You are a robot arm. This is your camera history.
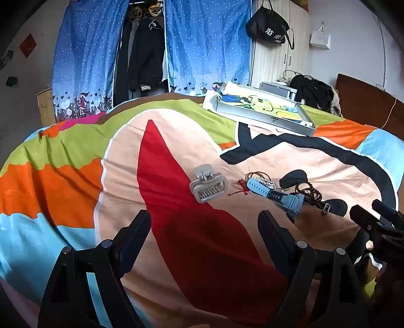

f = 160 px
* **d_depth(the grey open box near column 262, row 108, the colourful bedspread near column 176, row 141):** 15.3 cm
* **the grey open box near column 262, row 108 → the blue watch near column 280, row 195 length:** 39.8 cm
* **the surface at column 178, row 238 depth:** 17.5 cm
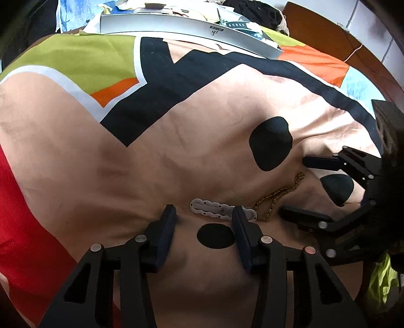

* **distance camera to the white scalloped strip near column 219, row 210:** 12.3 cm
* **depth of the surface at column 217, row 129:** 15.7 cm
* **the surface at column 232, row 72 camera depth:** 16.6 cm
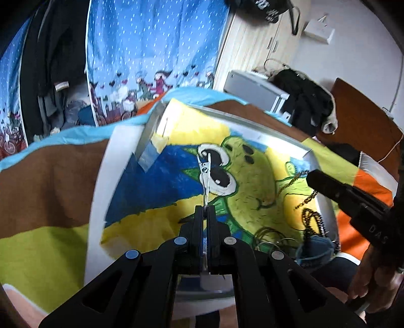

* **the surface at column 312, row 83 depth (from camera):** 60.1 cm
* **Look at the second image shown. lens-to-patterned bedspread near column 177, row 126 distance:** 14.2 cm
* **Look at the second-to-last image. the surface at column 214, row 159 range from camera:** 14.3 cm
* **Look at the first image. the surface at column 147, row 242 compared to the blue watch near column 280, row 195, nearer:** the surface at column 147, row 242
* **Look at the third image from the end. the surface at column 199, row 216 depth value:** 20.6 cm
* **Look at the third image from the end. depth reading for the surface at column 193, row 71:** 97.2 cm
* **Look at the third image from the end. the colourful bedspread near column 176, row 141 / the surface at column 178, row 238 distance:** 24.3 cm
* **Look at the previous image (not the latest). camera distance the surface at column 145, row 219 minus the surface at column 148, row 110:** -2.9 cm
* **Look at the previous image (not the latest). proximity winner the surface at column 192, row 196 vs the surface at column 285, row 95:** the surface at column 192, row 196
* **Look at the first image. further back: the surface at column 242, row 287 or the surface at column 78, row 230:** the surface at column 78, row 230
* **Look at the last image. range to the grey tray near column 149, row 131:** 19.2 cm
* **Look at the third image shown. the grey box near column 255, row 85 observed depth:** 66.2 cm
